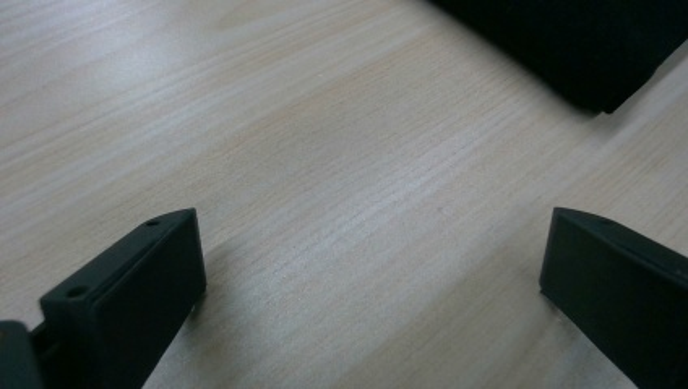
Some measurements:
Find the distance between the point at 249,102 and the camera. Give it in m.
0.133
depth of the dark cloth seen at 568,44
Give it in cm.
13.3
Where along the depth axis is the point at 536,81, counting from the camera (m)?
0.140
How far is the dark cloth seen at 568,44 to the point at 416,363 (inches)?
5.0
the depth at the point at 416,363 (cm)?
9.4
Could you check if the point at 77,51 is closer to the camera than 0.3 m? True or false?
True.
